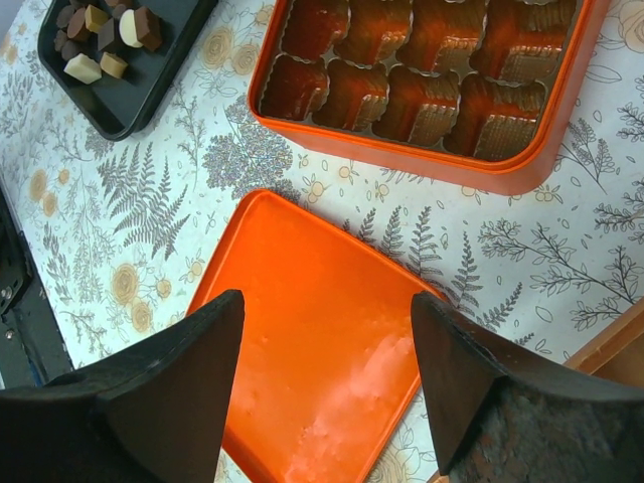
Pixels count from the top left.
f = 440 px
**I need the depth offset of pixel x=77, y=247 relative to pixel x=236, y=346, please. Answer in a sentence.**
The difference in camera distance, pixel x=77, y=247 minus pixel x=236, y=346, is 331 millimeters.

**I need the depth offset of pixel x=158, y=38 relative to pixel x=622, y=138, please. Answer in a sentence.**
The difference in camera distance, pixel x=158, y=38 minus pixel x=622, y=138, is 203 millimeters.

**I need the depth offset of pixel x=176, y=54 relative to pixel x=513, y=41, please. Answer in a sentence.**
The difference in camera distance, pixel x=176, y=54 minus pixel x=513, y=41, is 141 millimeters.

